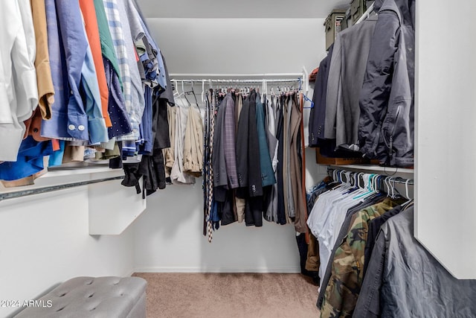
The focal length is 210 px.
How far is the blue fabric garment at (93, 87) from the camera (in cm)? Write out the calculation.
Endpoints: (88, 42), (99, 144)
Real size ≈ 26.9 cm
Size in the image = √((99 - 88)² + (144 - 42)²) = 103 px
Distance from the camera = focal length × real size / size in the image = 210 × 26.9 / 103 = 54.8 cm
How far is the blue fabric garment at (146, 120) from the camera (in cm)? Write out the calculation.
Endpoints: (148, 86), (145, 154)
Real size ≈ 35.2 cm
Size in the image = √((148 - 145)² + (154 - 86)²) = 68 px
Distance from the camera = focal length × real size / size in the image = 210 × 35.2 / 68 = 108.7 cm
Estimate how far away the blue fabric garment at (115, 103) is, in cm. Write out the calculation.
Endpoints: (105, 58), (110, 139)
Real size ≈ 26.1 cm
Size in the image = √((110 - 105)² + (139 - 58)²) = 81 px
Distance from the camera = focal length × real size / size in the image = 210 × 26.1 / 81 = 67.7 cm
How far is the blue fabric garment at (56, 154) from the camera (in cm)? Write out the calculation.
Endpoints: (59, 140), (54, 166)
Real size ≈ 7.6 cm
Size in the image = √((59 - 54)² + (166 - 140)²) = 26 px
Distance from the camera = focal length × real size / size in the image = 210 × 7.6 / 26 = 61.4 cm
